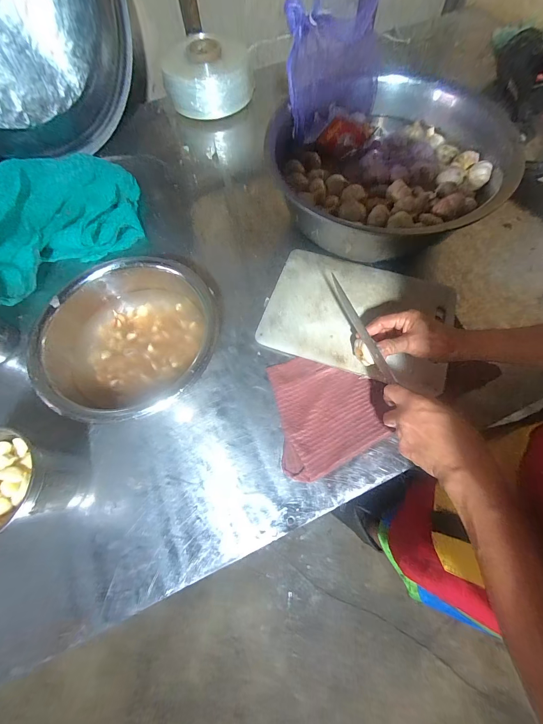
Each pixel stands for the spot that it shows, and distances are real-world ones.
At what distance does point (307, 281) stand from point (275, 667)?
1.207 m

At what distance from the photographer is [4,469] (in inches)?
14.42

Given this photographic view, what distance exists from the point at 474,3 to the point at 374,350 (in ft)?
4.731

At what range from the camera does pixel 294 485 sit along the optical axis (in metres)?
0.447

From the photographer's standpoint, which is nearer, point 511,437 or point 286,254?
point 511,437

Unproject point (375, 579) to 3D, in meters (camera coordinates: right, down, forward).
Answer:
(0.369, 0.770, 1.002)

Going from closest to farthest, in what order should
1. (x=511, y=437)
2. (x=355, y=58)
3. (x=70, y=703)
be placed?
(x=511, y=437), (x=355, y=58), (x=70, y=703)

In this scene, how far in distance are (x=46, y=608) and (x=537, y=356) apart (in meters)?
0.748

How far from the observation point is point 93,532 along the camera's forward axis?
0.435 m

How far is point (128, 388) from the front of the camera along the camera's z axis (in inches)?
19.03

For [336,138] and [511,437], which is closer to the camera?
[511,437]

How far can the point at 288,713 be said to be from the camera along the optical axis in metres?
0.876

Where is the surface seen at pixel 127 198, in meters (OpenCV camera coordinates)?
(-0.336, -0.382, 0.659)

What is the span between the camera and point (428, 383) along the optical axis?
18.95 inches

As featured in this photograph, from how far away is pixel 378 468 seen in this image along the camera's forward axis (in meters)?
0.449

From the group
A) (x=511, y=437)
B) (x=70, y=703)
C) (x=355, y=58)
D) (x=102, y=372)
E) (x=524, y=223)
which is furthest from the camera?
(x=70, y=703)

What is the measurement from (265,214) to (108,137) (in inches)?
20.02

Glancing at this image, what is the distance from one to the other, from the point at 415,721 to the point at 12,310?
1.560m

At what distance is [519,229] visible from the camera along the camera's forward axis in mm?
625

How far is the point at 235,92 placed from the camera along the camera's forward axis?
2.468 feet

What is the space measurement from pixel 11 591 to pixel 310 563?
2.953 ft

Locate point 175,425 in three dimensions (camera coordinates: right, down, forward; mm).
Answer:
(-166, 110, 489)

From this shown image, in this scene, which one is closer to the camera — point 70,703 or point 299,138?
point 299,138
